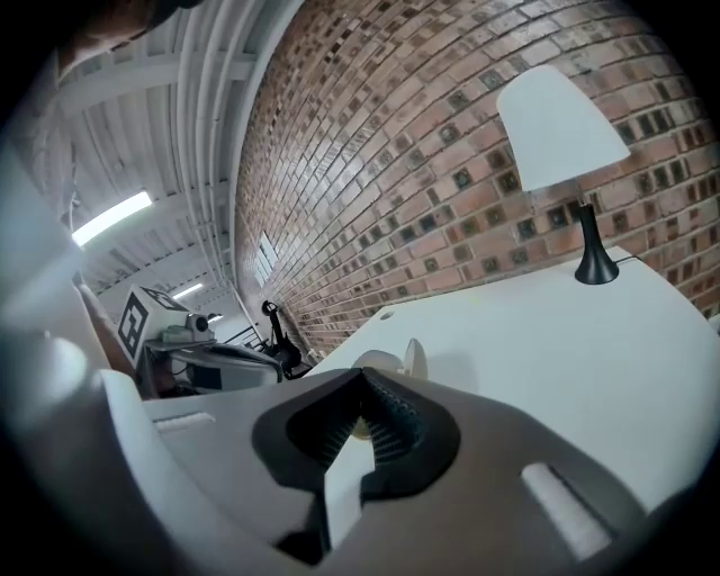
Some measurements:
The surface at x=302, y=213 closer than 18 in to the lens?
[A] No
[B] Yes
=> A
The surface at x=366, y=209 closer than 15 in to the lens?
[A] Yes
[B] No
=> B
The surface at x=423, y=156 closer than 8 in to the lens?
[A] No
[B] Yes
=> A
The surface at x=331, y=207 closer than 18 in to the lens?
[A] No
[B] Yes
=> A
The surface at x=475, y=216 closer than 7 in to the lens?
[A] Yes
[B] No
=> B
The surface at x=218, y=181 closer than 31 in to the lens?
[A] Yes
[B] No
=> B
